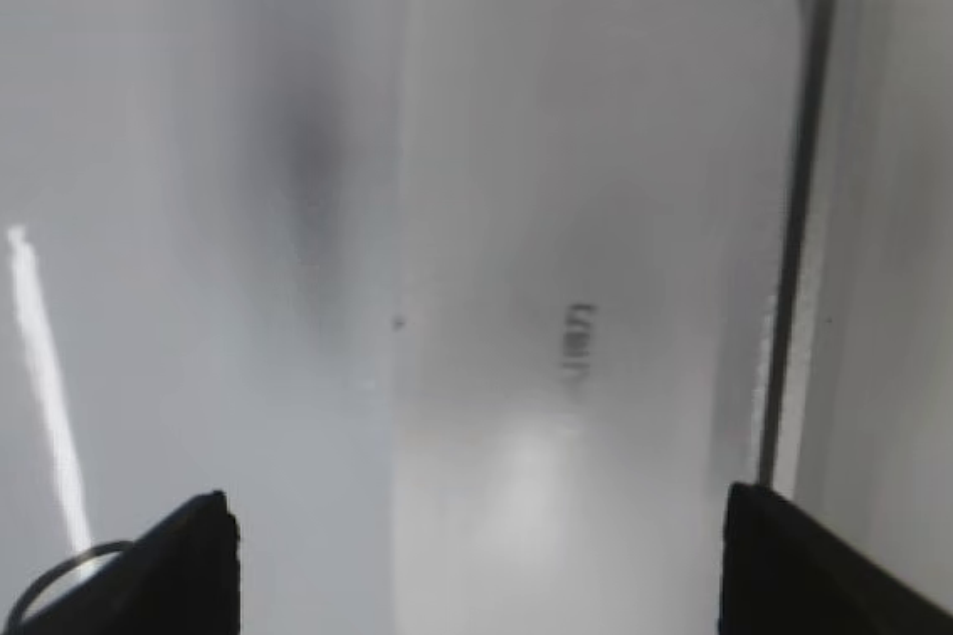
Q1. Gripper-to-eraser located at (x=584, y=338) alignment offset, please. Give it in m.
A1. Right 0.020 metres, then up 0.017 metres.

Q2. How much approach distance remains between the fingertips and the eraser located at (x=584, y=338)? Give it in m.
A2. 0.038 metres.

